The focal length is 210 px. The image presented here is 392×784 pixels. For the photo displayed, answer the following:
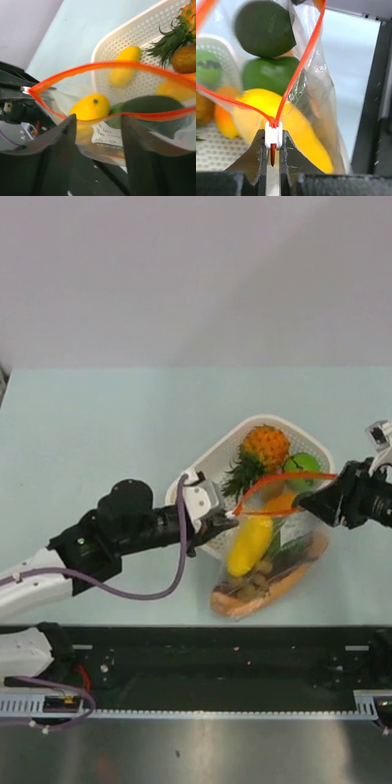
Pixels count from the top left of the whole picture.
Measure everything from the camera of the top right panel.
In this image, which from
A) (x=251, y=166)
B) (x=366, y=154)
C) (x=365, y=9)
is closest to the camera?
(x=251, y=166)

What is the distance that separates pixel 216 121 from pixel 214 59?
12.6 centimetres

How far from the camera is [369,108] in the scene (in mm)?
460

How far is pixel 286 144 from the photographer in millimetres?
114

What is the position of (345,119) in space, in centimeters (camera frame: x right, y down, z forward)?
(10.4, 4.4, 43.8)

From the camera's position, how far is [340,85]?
1.586ft

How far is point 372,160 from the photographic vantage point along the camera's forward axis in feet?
1.307

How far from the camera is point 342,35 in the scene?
0.570 meters

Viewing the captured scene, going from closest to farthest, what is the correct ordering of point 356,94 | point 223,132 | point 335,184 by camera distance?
point 335,184 < point 223,132 < point 356,94

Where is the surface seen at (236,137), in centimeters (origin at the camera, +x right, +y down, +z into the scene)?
(-9.9, 6.8, 35.6)

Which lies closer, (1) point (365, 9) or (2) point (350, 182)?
(2) point (350, 182)

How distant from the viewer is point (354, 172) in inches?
15.07

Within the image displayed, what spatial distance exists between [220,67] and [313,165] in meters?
0.369

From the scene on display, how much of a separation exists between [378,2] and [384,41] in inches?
5.97

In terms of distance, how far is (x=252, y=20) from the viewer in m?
0.222

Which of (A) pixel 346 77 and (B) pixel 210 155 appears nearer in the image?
(B) pixel 210 155

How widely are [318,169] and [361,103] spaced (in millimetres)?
403

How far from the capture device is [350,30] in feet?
1.917

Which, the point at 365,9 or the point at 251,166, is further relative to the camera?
the point at 365,9

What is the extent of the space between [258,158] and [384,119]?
1.296 ft

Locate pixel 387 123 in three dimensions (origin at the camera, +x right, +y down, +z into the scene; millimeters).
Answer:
(183, 50, 427)

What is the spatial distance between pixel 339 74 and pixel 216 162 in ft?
1.065

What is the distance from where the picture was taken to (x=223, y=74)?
43.0 cm
